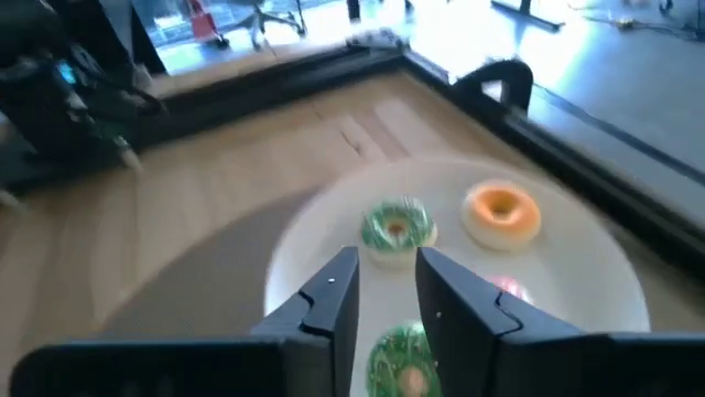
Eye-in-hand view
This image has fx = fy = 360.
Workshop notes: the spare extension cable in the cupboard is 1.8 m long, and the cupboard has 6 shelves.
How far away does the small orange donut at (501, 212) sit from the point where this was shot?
about 0.221 m
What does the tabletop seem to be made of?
The tabletop seems to be made of light-coloured wood.
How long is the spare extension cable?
1.8 m
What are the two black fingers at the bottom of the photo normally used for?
They are normally used for gripping and picking up objects.
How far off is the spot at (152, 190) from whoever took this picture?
about 0.315 m
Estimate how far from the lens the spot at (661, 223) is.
about 0.214 m
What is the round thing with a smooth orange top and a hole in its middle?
It is a donut, possibly a toy one, with orange icing.
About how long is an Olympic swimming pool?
An Olympic swimming pool is 50 metres long.
